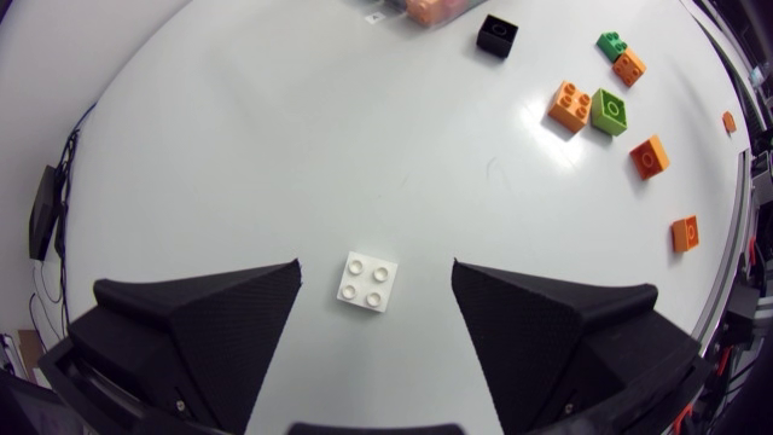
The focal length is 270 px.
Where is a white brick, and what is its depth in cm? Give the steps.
Position in the image: (367, 282)
Edges: (342, 274), (391, 288)
Apparent size = √((391 − 342)² + (288 − 274)²) = 51 px
Physical size ≈ 3.2 cm
Distance = focal length × physical size / apparent size = 270 × 3.2 / 51 = 16.9 cm
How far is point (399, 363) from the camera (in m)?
0.16
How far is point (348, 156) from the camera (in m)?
0.20
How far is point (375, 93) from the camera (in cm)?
21.5
